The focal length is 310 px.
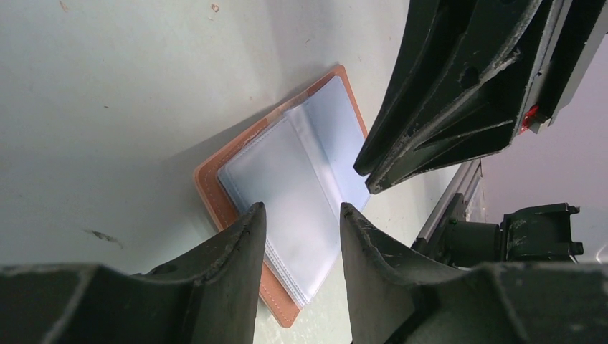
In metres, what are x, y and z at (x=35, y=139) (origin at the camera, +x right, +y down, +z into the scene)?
(-0.087, -0.011, 0.098)

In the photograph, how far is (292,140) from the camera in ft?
0.586

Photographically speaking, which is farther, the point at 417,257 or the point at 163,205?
the point at 163,205

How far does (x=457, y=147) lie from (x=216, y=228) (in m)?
0.139

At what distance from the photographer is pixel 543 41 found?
4.53 inches

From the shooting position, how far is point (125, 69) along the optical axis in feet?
0.390

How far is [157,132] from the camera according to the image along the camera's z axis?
0.128 meters

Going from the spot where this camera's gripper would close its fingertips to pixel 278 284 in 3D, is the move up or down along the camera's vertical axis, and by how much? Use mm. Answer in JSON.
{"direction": "down", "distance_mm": 42}

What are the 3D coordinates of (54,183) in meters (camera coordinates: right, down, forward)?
(-0.084, 0.003, 0.102)

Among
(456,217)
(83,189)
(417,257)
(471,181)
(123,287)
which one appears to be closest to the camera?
(123,287)

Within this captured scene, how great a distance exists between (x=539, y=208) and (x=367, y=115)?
0.256 meters

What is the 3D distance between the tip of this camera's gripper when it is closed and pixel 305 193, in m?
0.033

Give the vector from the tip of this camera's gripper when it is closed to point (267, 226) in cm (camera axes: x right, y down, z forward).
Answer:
(-1.8, 1.0, 0.7)

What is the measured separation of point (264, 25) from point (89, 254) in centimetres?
14.4

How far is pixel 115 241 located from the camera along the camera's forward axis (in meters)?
0.115

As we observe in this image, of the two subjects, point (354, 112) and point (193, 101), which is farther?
point (354, 112)

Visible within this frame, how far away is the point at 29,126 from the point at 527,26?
0.175 metres

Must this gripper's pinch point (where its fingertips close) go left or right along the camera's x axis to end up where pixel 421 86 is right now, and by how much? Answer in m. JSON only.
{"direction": "right", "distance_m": 0.061}

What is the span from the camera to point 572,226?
0.332m

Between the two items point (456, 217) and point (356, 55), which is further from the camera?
point (456, 217)

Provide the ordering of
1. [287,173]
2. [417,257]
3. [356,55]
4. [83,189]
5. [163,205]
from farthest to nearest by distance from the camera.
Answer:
[356,55]
[287,173]
[163,205]
[83,189]
[417,257]

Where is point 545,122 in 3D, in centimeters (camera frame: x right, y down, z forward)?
(12.1, -2.5, 15.4)

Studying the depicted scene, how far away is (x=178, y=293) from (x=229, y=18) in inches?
5.91

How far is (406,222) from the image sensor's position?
0.336 m

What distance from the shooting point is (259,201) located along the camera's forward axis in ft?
0.504

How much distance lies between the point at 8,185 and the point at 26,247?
0.020 m

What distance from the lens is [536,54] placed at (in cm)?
11.8
